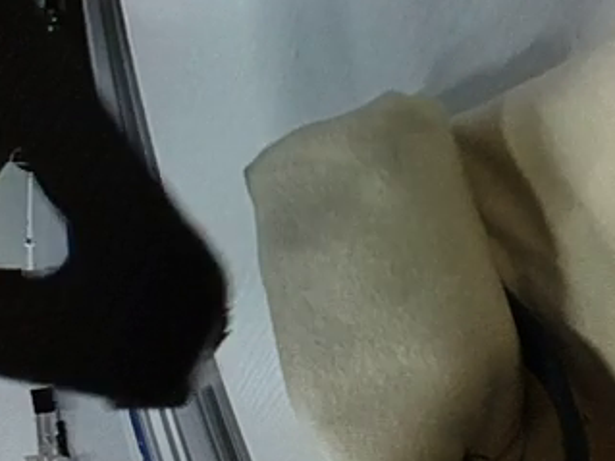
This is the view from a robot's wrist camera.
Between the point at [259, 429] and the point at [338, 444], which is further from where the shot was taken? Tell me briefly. The point at [259, 429] is further.
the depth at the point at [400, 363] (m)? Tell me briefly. Roughly 0.079 meters.
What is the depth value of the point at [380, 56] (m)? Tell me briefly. Estimated at 0.126 meters.
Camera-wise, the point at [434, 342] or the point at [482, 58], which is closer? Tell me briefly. Closer: the point at [434, 342]
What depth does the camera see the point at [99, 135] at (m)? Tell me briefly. The point at [99, 135] sits about 0.064 meters away.
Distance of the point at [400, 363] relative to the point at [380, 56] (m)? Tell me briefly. That's roughly 0.069 meters.
